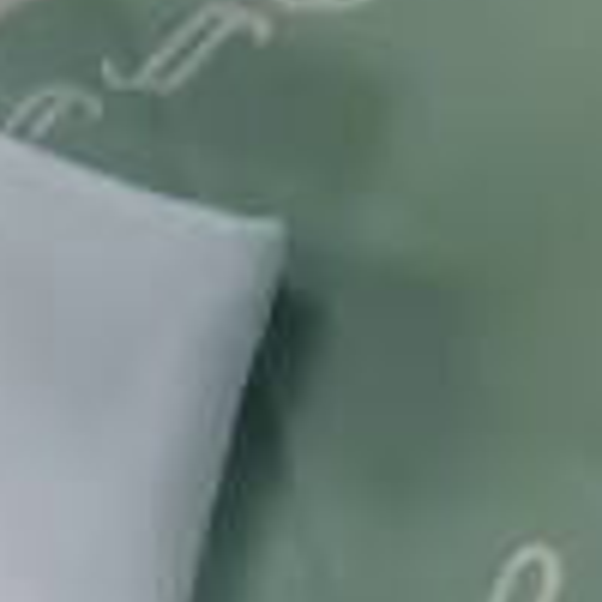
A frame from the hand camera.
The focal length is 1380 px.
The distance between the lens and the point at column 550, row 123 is 21.1 cm.
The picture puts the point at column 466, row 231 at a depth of 21.9 cm.
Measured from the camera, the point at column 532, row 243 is 21.4 cm away.
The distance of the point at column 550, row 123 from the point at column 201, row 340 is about 6.6 cm.
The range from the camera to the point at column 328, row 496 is 23.7 cm.
